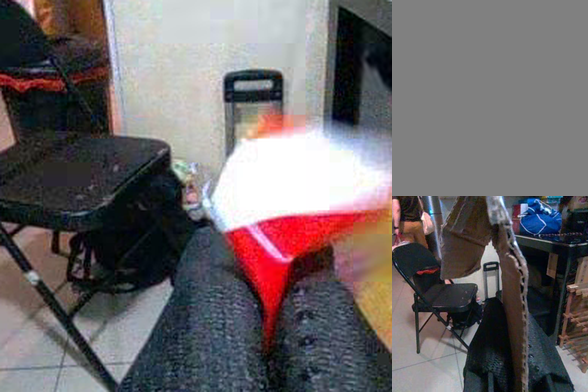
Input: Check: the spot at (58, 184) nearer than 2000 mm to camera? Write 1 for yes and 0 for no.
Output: 1
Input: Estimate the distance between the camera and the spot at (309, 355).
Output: 64 mm
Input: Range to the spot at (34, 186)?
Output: 1097 mm
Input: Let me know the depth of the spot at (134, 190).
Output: 1114 mm
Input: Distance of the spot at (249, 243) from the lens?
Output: 83 mm
